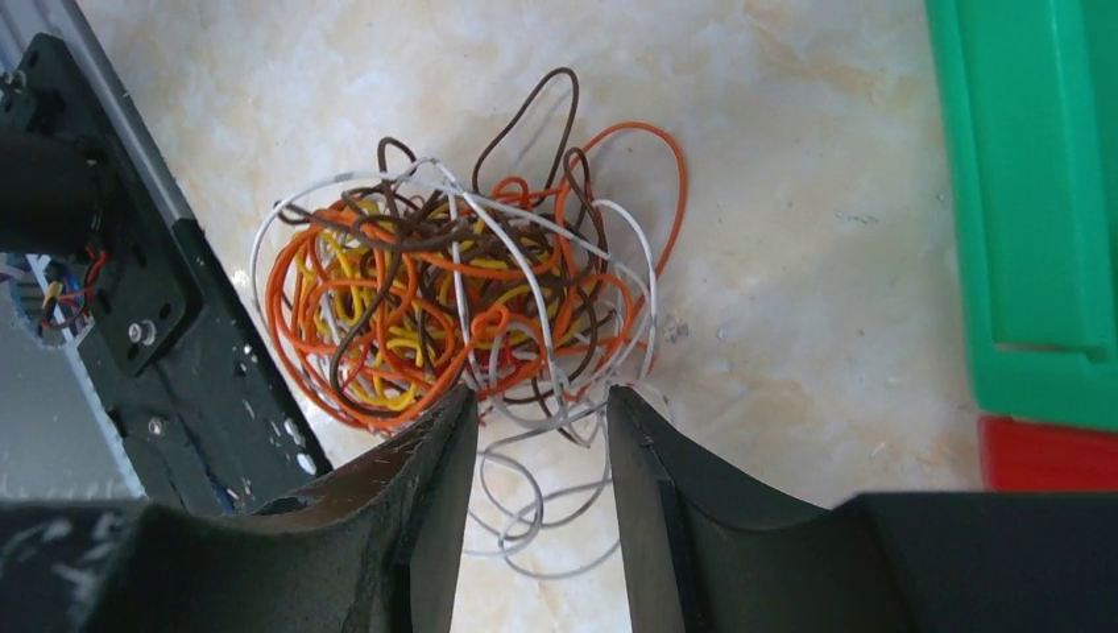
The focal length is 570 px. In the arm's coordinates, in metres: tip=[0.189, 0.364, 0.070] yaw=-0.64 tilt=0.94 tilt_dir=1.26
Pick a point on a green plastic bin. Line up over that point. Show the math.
Green plastic bin: at (1026, 52)
Spot straight below the gripper: (611, 379)
Error right in the image ≈ 0.105 m
Error up in the image ≈ 0.077 m
Image right, in the arm's axes = (cos(yaw), sin(yaw)) = (cos(-0.64), sin(-0.64)) = (0.802, -0.597)
Image up, in the arm's axes = (-sin(yaw), cos(yaw)) = (0.597, 0.802)
Move = error right * image right + error up * image up = 0.105 * (0.802, -0.597) + 0.077 * (0.597, 0.802) = (0.130, -0.001) m
Goal = tip + move = (0.189, 0.364) + (0.130, -0.001) = (0.319, 0.363) m
Distance to move = sqrt(0.130^2 + (-0.001)^2) = 0.130 m
Already lined up (within 0.02 m)? 0.130 >= 0.02, so no
